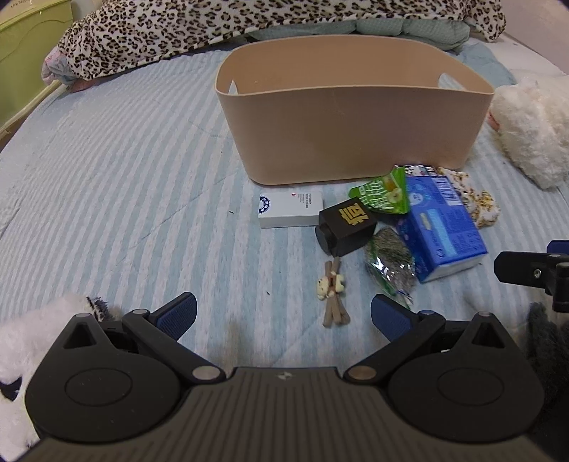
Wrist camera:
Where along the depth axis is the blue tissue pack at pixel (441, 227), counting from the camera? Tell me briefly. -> Somewhere near 19.3 centimeters.
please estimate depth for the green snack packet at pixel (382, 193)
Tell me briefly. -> 23.1 centimeters or so.
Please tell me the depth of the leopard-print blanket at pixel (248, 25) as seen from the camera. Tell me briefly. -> Somewhere near 53.3 centimeters.
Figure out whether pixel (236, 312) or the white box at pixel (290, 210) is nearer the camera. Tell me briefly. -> Pixel (236, 312), by the look of it.
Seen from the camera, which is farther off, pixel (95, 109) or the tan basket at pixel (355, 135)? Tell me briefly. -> pixel (95, 109)
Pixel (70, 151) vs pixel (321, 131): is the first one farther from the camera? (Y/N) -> Y
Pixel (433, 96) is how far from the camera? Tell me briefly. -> Maybe 18.2 centimeters.
